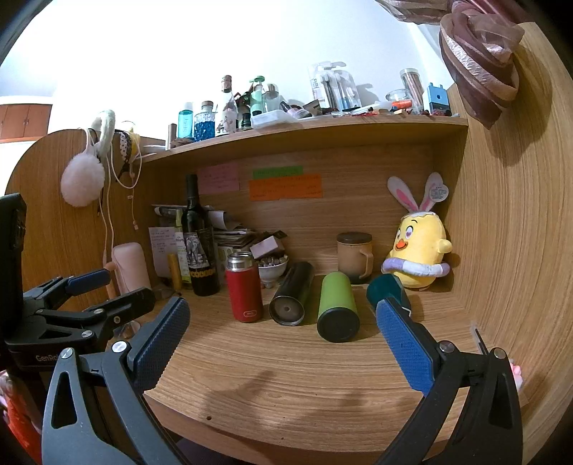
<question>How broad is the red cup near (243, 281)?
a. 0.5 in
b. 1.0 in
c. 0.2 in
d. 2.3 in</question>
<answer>d</answer>
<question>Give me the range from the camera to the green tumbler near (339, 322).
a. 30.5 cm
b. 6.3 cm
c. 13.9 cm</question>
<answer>a</answer>
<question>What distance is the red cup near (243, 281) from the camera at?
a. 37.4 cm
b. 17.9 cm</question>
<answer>a</answer>
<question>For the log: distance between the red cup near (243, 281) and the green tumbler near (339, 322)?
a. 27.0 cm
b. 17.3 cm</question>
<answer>b</answer>
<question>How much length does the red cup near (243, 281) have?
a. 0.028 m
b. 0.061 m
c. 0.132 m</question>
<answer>c</answer>
